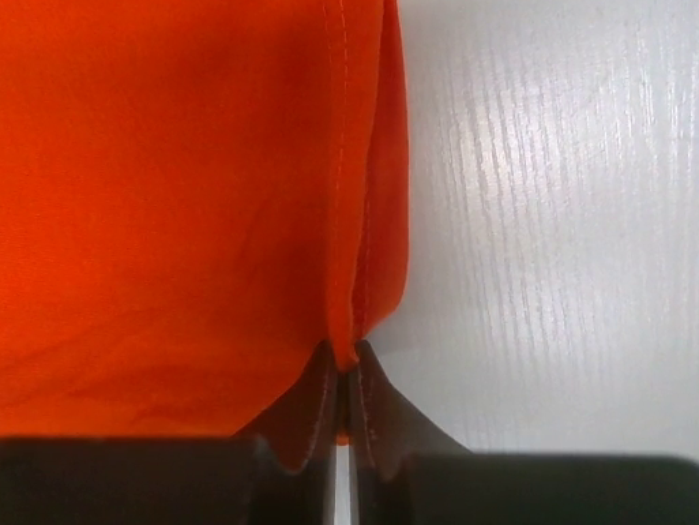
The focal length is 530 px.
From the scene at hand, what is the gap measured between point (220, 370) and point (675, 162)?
0.135 m

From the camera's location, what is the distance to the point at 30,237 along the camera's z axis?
5.97 inches

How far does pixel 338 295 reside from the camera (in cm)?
14.7

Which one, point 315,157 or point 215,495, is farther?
point 315,157

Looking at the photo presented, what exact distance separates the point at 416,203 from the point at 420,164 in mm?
10

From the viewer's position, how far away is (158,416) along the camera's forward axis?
15.9 centimetres

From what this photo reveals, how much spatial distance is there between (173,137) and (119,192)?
2.2 cm

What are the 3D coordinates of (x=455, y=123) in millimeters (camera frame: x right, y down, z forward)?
(27, -35, 138)

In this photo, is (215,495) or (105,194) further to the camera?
(105,194)

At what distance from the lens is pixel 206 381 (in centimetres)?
15.6

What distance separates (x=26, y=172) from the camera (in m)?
0.147

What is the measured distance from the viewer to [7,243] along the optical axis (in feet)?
0.500

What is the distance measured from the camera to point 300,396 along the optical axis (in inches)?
3.93

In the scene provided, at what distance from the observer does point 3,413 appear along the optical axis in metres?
0.163

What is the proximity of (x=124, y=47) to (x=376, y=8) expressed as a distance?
6.4cm

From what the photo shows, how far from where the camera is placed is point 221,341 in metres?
0.154

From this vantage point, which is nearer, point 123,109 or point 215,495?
point 215,495

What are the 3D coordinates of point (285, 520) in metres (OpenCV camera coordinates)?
(-0.006, 0.023, 0.046)

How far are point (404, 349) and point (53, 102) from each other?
116 mm

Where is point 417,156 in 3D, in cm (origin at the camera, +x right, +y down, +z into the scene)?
(1.8, -2.8, 14.0)

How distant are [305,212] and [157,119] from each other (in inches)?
1.80
